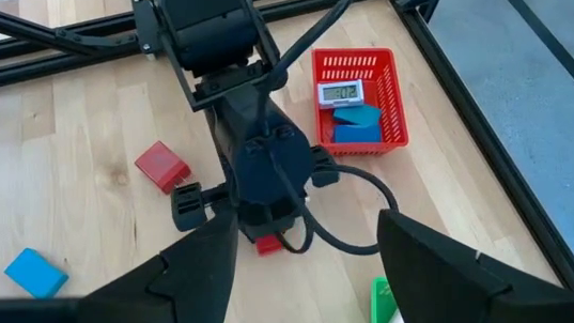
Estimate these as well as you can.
Query: What depth does the camera see point (x=353, y=213) at? Round it. Reply in plain English.
Result: The camera depth at point (x=353, y=213) is 18 in.
Query: How far is point (x=265, y=311) from where the picture was taken? Round it. Reply in plain English.
Result: The photo places point (x=265, y=311) at a depth of 16 in.
Query: At what distance from the camera does point (x=168, y=103) appear? Round it. Reply in plain English.
Result: Measured from the camera, point (x=168, y=103) is 20 in away.
Query: camera to point (x=168, y=235) distance pls
Round it. Reply in plain English.
Result: The camera sees point (x=168, y=235) at a depth of 17 in.
Query: Give the depth of point (x=537, y=132) relative to the camera. Round it. Reply in plain English.
Result: Point (x=537, y=132) appears at a camera distance of 59 in.
Query: What's the distance to point (x=22, y=271) from the camera position? Round it. Reply in plain English.
Result: Point (x=22, y=271) appears at a camera distance of 16 in.
Query: I'd like the distance from the camera to point (x=338, y=109). Round it. Reply in plain English.
Result: Point (x=338, y=109) lies at roughly 19 in from the camera.
